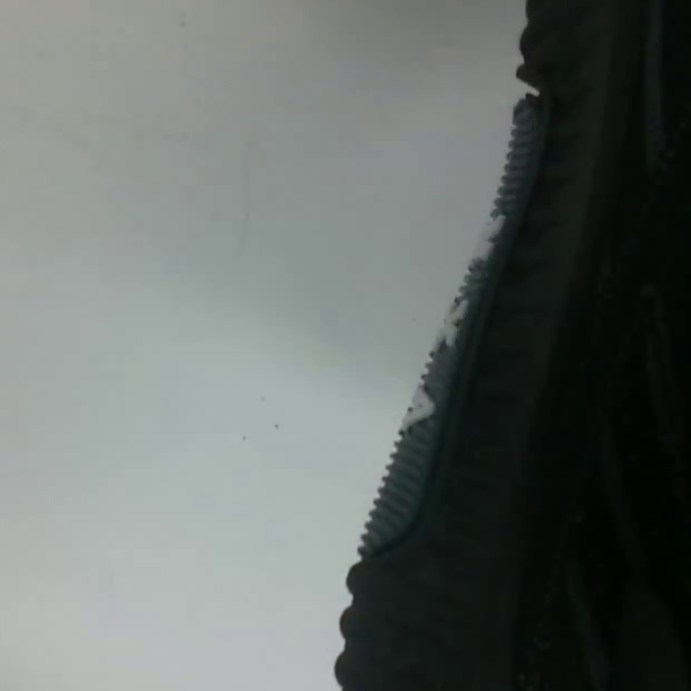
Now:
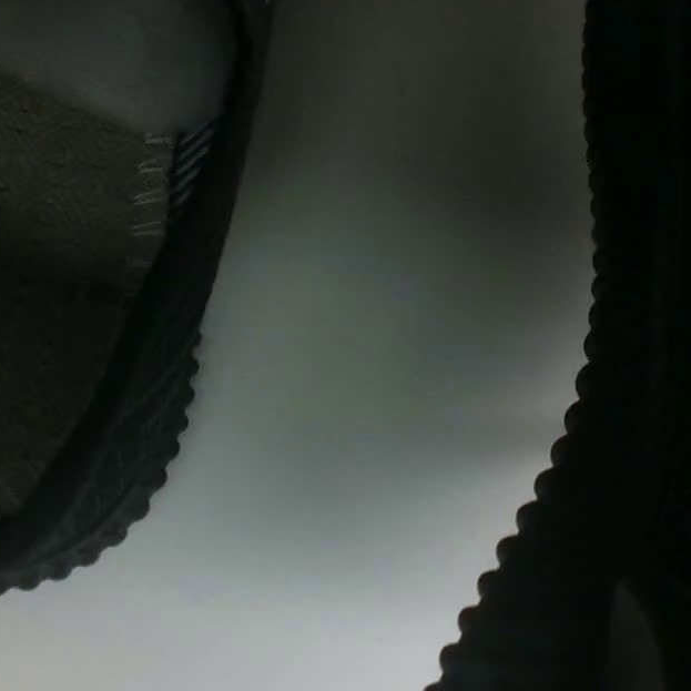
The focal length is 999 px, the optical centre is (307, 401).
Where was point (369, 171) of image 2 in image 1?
out of view
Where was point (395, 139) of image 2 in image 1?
out of view
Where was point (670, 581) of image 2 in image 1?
on the gripper
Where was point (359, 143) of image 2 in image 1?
out of view
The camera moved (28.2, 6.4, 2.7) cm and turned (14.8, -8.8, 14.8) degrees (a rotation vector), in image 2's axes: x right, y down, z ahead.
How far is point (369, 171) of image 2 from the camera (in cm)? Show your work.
In image 1: out of view, so can't triangulate
Depth ≈ 24.4 cm
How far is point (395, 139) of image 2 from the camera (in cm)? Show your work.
In image 1: out of view, so can't triangulate
Depth ≈ 24.5 cm
